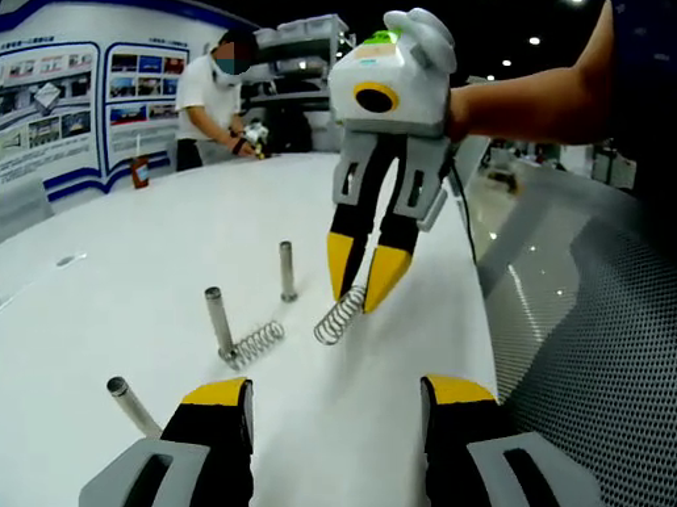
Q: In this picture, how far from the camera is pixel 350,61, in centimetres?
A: 13.4 cm.
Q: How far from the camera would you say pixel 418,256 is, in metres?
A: 0.365 m.
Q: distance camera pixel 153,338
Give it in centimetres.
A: 19.8 cm.
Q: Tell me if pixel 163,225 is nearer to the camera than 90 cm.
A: Yes.
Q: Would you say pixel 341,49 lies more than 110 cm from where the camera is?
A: Yes.
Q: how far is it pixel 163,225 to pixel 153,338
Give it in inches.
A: 13.2 in.
